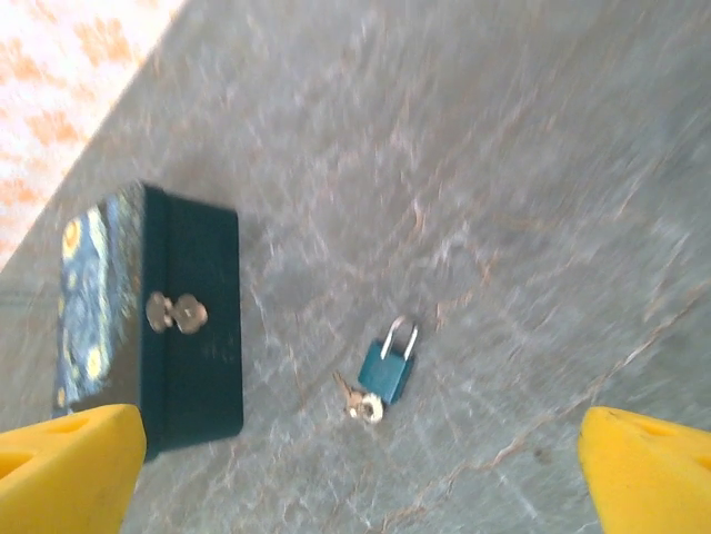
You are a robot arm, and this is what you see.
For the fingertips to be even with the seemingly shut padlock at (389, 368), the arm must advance 0.109 meters.
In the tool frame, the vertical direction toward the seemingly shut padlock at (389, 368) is down.
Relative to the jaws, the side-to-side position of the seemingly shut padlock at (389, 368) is 0.015 meters right.
